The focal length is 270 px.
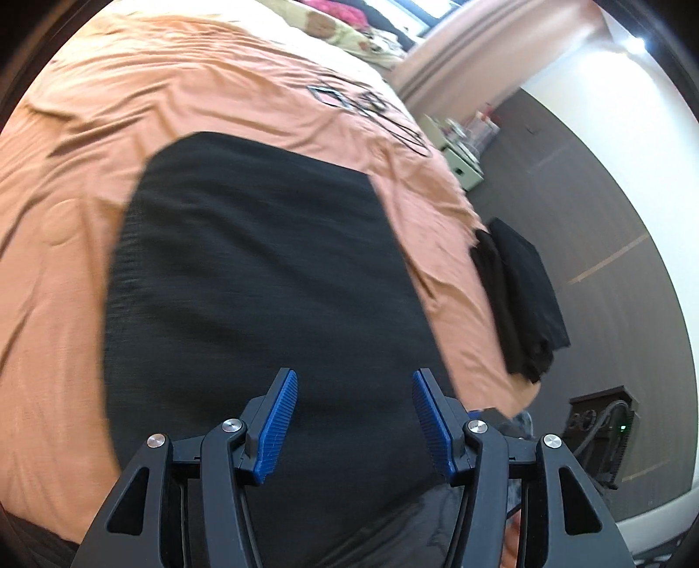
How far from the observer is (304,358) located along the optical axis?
17.7 cm

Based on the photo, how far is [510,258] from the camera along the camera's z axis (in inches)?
18.91

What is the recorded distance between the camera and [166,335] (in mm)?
125

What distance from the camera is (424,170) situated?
0.562 meters

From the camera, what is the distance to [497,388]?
402mm

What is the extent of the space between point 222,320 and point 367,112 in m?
0.600

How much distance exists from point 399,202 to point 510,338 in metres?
0.329

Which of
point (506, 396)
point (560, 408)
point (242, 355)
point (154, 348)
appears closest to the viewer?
point (154, 348)

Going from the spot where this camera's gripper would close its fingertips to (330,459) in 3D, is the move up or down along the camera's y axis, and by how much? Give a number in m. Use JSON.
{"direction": "down", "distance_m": 0.071}

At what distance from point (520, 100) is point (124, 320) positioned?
2.084 metres

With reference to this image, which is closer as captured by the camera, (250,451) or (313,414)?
(250,451)

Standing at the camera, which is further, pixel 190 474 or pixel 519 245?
pixel 519 245

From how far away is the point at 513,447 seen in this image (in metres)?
0.064

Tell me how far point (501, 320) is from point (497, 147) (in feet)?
4.772

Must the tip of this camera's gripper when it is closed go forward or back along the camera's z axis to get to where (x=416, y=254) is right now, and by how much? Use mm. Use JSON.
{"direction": "forward", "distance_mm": 277}

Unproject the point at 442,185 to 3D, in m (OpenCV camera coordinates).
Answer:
(0.225, -0.287, 0.596)

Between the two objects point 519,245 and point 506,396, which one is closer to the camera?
point 506,396

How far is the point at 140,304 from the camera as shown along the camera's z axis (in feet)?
0.398

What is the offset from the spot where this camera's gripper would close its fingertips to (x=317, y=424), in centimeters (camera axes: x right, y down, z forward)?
(-2.2, 4.8, 3.7)

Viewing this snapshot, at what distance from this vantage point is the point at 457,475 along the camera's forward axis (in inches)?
2.37

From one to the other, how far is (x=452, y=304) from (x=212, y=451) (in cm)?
40.9

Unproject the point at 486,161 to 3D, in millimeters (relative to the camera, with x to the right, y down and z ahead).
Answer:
(854, -886, 1394)

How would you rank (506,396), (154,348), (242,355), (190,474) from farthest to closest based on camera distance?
(506,396) → (242,355) → (154,348) → (190,474)

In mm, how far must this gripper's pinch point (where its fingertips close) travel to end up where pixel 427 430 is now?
52

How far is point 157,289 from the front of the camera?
0.131 m

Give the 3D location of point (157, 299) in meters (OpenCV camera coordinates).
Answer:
(-0.114, -0.001, 0.129)
